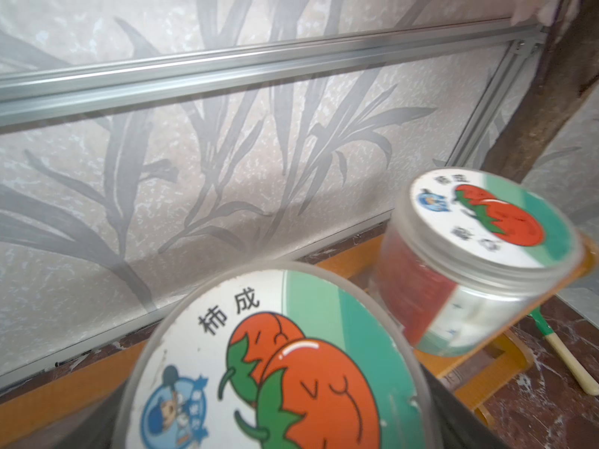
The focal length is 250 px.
From the look of it, point (358,274) is 217 mm from the camera.
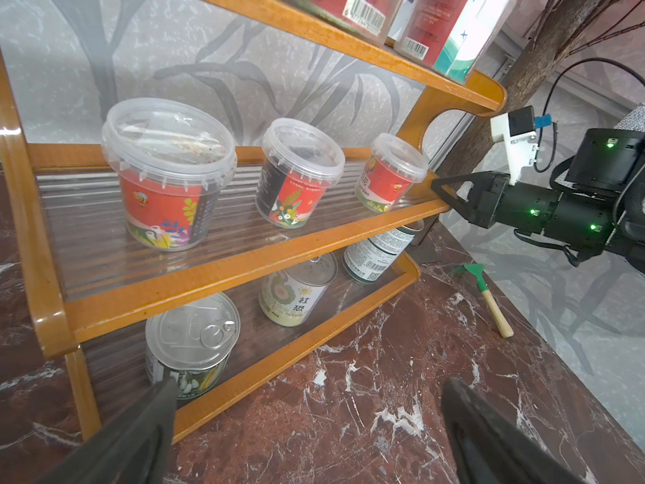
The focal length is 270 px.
From the look of it, point (514,293) is 729 mm from the camera.
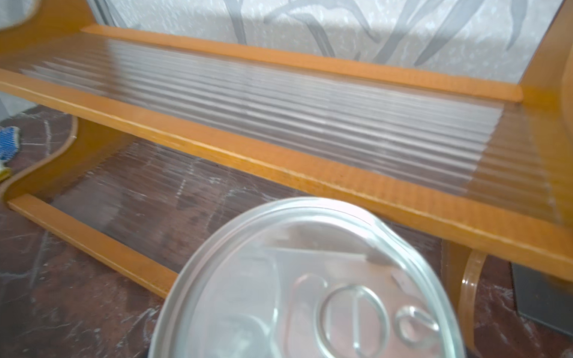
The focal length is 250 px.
From the look of it, point (335,29) is 413 mm from the camera.
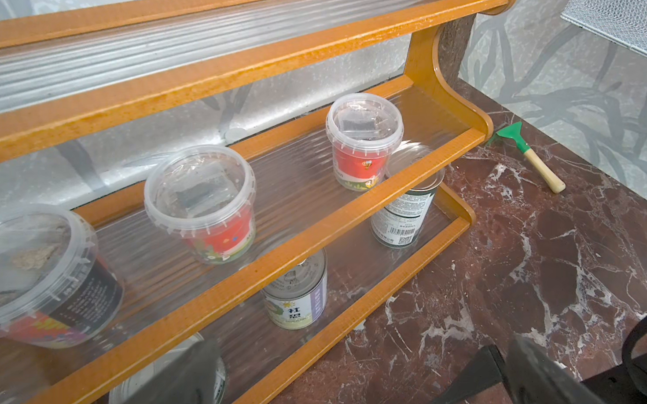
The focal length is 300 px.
From the look of it, point (179,230) is 198 mm from the camera.
